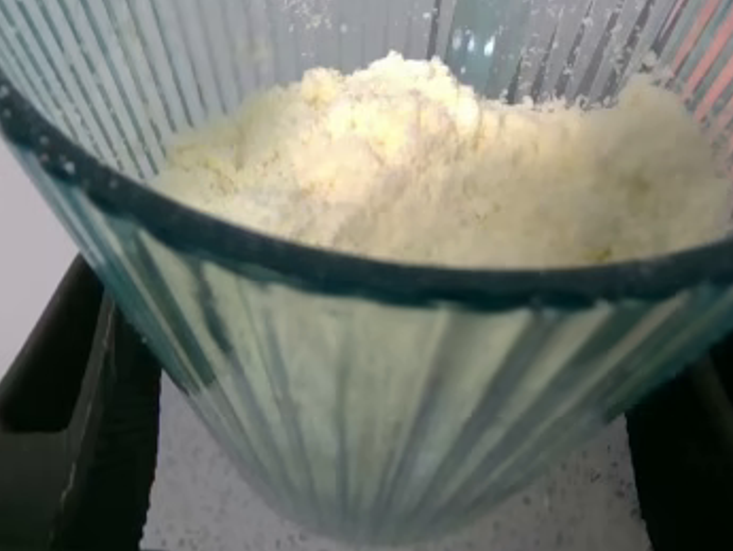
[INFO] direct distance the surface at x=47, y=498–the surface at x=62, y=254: 12.3 inches.
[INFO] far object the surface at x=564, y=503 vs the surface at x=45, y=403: The surface at x=564, y=503.
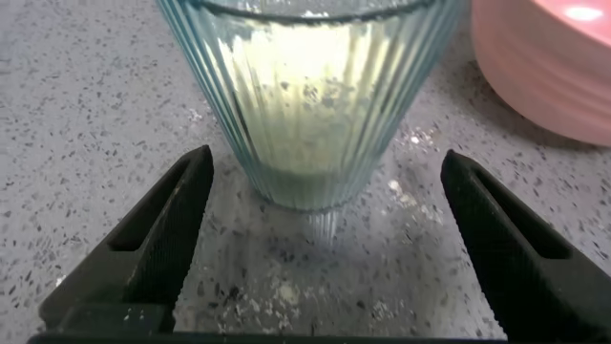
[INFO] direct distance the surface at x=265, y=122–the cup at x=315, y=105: 0.6 inches.
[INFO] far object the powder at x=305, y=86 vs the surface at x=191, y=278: The surface at x=191, y=278.
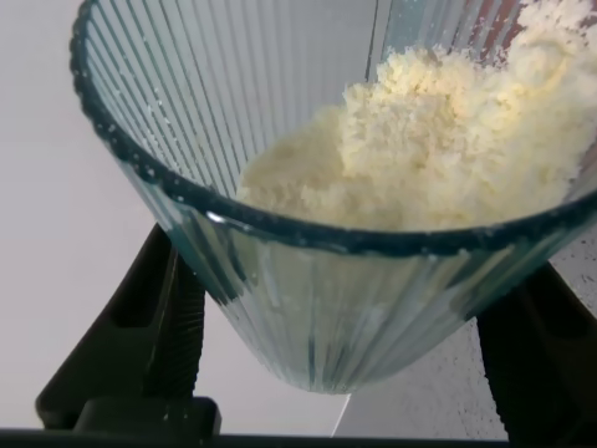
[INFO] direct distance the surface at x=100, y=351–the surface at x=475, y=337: 11.9 inches.
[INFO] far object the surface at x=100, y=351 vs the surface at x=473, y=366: The surface at x=473, y=366.
